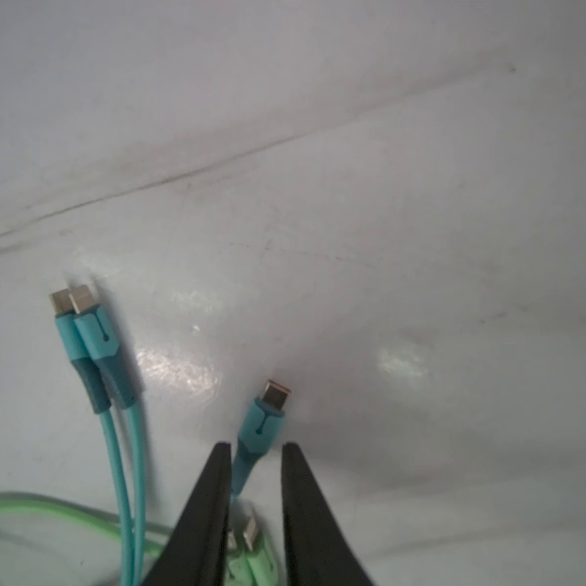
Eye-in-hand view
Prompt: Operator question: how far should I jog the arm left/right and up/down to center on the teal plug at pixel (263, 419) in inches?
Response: 0.1 to the right, then 0.2 up

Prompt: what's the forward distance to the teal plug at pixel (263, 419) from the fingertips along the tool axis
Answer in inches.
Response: 0.4

